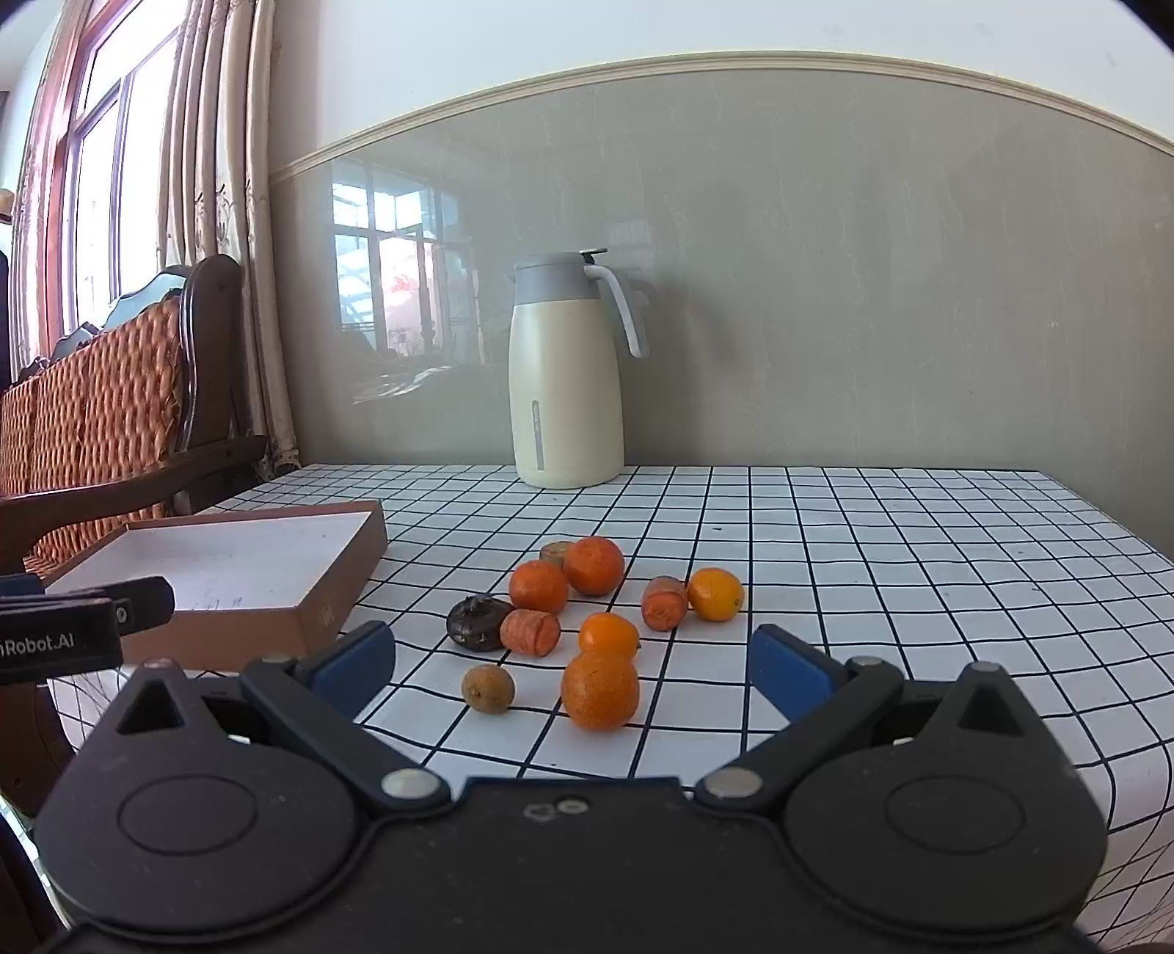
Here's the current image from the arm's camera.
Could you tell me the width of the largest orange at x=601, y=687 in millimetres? roughly 37 millimetres
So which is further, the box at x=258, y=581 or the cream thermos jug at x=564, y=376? the cream thermos jug
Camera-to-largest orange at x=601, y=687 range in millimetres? roughly 243 millimetres
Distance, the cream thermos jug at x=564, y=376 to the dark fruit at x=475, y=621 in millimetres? roughly 352 millimetres
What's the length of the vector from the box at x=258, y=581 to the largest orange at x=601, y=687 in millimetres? roughly 343 millimetres
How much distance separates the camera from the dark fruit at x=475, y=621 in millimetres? roughly 319 millimetres
